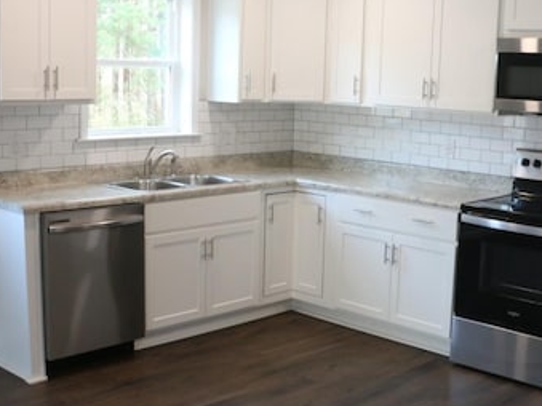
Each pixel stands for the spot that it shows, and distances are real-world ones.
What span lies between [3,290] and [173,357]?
98 centimetres

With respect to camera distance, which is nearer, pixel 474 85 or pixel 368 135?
pixel 474 85

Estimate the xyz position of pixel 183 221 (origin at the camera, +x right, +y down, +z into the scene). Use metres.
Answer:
(-0.50, 0.10, 4.83)

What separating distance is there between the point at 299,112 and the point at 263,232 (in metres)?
1.24

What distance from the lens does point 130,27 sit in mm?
5305

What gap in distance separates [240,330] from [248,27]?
6.18 ft

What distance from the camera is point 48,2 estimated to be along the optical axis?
4428mm

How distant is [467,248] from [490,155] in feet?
2.81

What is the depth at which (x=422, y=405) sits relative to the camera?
13.4 feet

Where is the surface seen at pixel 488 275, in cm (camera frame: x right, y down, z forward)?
(116, 39, 445)

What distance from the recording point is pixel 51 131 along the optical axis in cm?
488

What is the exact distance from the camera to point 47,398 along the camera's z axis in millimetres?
4094

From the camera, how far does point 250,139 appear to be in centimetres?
592

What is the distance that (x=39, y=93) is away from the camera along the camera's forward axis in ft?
14.6

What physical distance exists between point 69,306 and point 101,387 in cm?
45

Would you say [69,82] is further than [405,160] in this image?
No

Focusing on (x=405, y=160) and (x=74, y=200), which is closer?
(x=74, y=200)

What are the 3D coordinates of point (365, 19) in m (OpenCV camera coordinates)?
(0.59, -1.14, 5.30)

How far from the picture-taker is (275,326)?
5.29 metres

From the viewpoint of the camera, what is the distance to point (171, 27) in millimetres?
5507

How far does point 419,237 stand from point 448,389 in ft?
2.94
